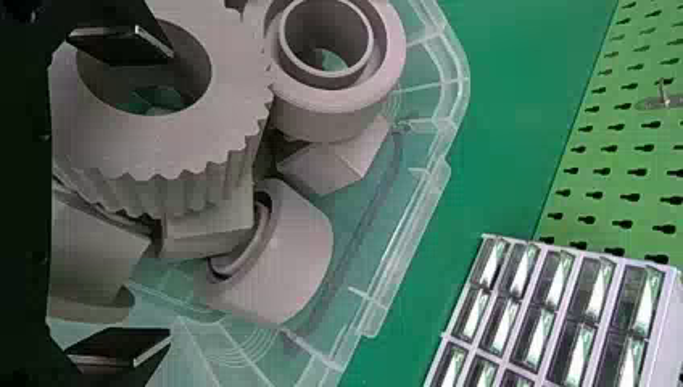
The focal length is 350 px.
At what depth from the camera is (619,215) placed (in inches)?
21.94

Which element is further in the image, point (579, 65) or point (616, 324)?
point (579, 65)

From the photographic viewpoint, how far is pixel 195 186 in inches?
5.99

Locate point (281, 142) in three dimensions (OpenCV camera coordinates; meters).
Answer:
(-0.048, -0.042, 0.269)

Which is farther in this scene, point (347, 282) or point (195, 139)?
point (347, 282)

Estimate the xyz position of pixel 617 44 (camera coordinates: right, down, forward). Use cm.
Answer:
(58.5, -32.4, 73.2)

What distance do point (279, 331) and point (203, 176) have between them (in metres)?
0.141

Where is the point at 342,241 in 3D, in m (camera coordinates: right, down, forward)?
(-0.001, 0.033, 0.256)

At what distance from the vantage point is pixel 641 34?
2.318ft

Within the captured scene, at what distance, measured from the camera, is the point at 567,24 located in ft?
2.162

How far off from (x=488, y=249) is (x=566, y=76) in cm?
41.6

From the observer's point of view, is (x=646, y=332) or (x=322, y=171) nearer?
(x=322, y=171)

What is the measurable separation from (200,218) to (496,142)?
1.577 feet

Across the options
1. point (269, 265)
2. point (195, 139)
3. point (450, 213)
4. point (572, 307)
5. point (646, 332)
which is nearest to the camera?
point (195, 139)

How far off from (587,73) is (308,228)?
0.778 m

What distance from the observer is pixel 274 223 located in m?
0.223

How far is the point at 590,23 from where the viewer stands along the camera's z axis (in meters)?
0.718

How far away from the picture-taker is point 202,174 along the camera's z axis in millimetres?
143

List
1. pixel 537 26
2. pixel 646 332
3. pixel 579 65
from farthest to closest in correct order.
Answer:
pixel 579 65
pixel 537 26
pixel 646 332

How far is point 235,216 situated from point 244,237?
0.099 feet

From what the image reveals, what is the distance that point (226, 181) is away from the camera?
0.571 feet

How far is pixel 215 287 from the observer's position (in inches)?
9.00

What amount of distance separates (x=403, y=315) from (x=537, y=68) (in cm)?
48.5
